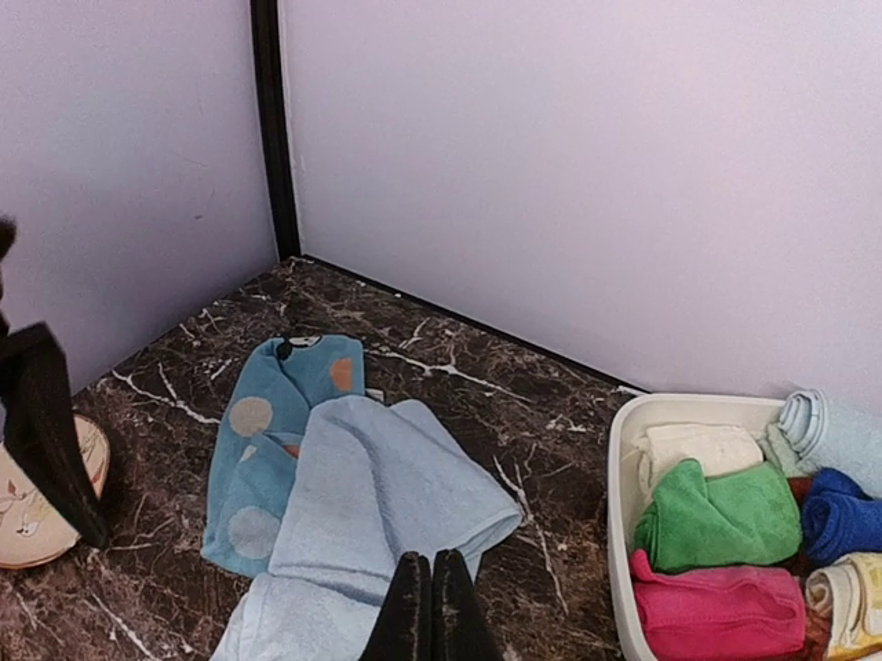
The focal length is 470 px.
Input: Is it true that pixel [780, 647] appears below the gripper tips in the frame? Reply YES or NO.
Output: YES
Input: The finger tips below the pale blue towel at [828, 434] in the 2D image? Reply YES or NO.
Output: YES
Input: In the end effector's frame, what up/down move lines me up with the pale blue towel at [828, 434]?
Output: down 13 centimeters
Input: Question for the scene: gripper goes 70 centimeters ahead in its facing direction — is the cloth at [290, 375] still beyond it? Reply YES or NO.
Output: NO
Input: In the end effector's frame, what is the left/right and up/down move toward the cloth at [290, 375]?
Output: left 15 centimeters and down 17 centimeters
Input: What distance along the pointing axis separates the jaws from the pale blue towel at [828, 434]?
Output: ~18 centimeters
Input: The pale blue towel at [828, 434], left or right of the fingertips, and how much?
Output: right 36 centimeters
